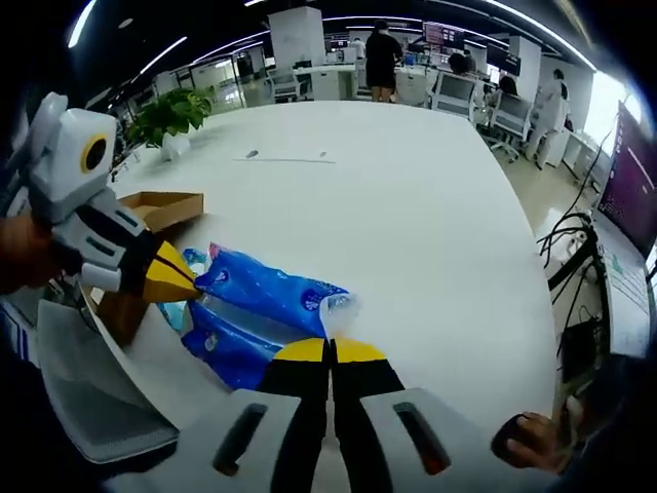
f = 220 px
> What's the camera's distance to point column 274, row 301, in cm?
approximately 12.6 centimetres
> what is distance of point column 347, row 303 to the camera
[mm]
approximately 255 millimetres
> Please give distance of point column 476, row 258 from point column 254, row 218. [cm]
approximately 37.7 centimetres
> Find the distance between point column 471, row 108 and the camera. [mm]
approximately 1609 millimetres
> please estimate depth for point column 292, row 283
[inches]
approximately 5.4 inches
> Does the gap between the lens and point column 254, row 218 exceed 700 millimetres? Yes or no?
no
